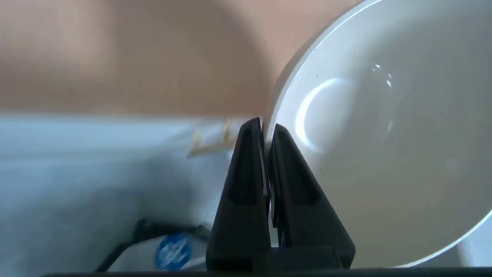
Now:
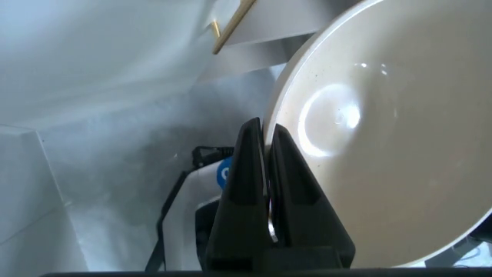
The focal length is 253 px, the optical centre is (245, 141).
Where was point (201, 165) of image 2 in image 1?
[142, 238]
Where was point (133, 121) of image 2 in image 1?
[79, 178]
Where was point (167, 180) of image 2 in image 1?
[97, 248]
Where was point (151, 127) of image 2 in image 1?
[97, 187]
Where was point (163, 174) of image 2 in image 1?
[95, 240]
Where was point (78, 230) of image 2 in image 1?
out of view
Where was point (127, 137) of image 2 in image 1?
[66, 193]
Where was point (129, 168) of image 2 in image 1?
[56, 229]
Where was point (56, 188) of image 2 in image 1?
out of view
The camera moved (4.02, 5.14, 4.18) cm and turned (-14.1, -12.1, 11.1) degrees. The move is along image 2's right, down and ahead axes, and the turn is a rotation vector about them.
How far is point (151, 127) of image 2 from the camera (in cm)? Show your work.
Same point in image 1: (97, 187)
Lens distortion: small
Corrected for the turn = (97, 187) rotated by (14.1, 12.1, -11.1) degrees = (168, 143)
Disparity in x = 168 - 151 = 17 px
Pixels from centre = 168 - 245 = -77 px
Depth = (focal length × move right - pixels from centre × move ahead) / disparity = (253 × 4.02 - (-77) × 4.18) / 17 = (1017.06 - (-321.86)) / 17 = 1338.92 / 17 = 78.8 cm
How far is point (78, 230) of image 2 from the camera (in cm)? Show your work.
Same point in image 1: out of view, so can't triangulate
Depth ≈ 72.5 cm
